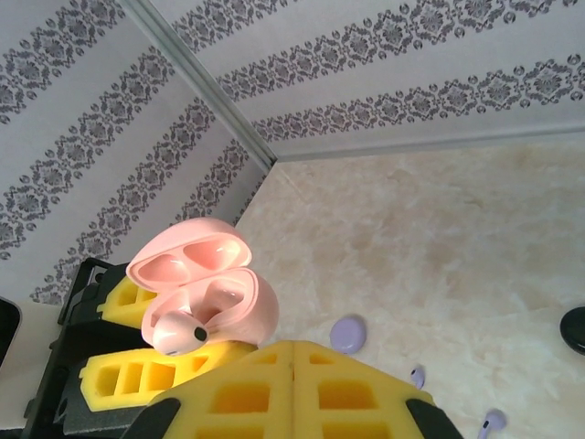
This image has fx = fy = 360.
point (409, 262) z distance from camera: 20.4 inches
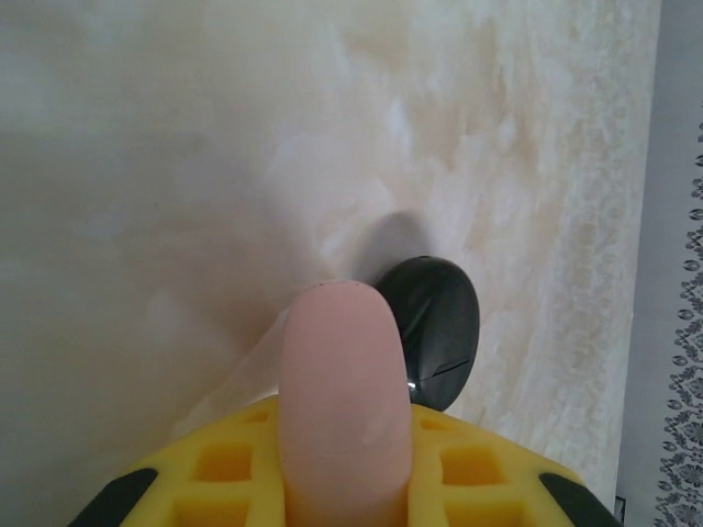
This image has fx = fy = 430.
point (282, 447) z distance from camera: 2.4 inches
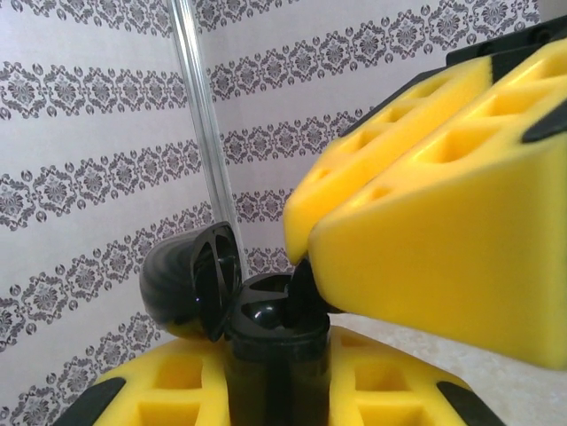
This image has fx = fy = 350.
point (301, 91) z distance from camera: 25.6 inches
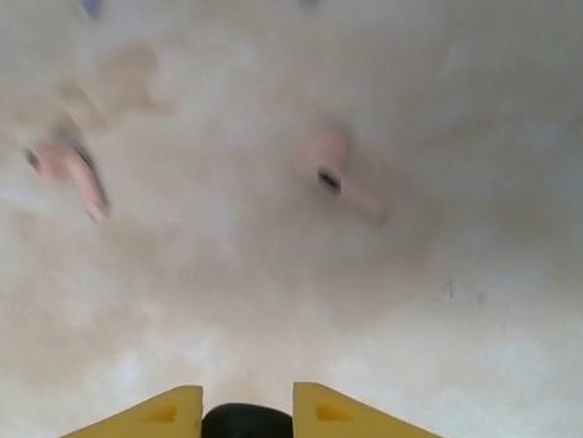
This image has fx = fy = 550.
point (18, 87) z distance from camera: 7.5 inches
